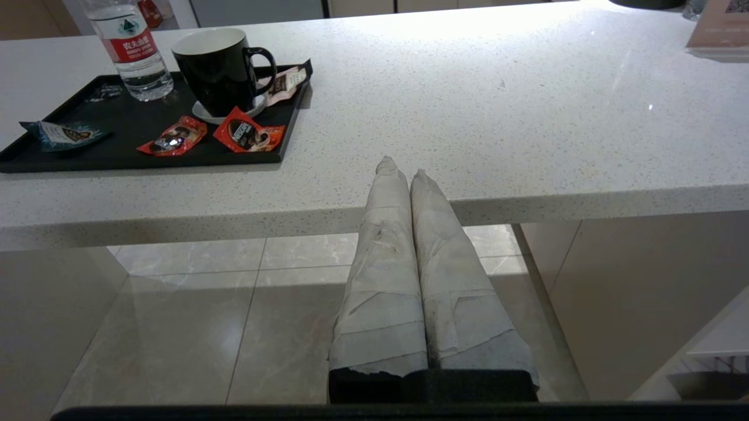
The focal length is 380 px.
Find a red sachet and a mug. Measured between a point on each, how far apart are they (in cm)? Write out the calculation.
Red sachet: pixel (240, 133), depth ≈ 45.1 cm
Mug: pixel (212, 53), depth ≈ 43.4 cm
Difference in the image plane ≈ 9.4 cm
Depth difference = 45.1 - 43.4 = 1.7 cm
Straight-line distance = sqrt(difference in the image plane^2 + depth difference^2) = sqrt(9.4^2 + 1.7^2) = 9.6 cm
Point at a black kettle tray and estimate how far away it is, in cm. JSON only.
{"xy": [136, 120], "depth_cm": 52.5}
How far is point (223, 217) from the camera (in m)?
0.383
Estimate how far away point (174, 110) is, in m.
0.539
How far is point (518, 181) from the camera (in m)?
0.388
